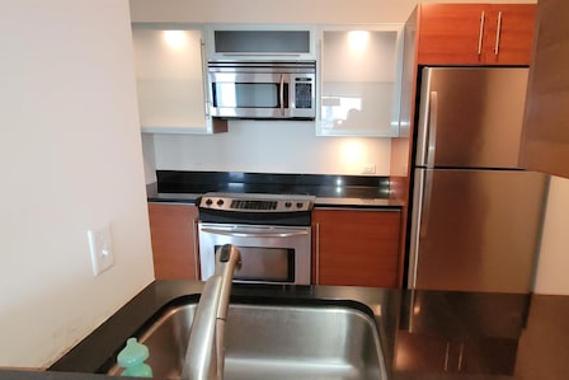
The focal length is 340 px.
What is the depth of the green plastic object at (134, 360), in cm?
63.7
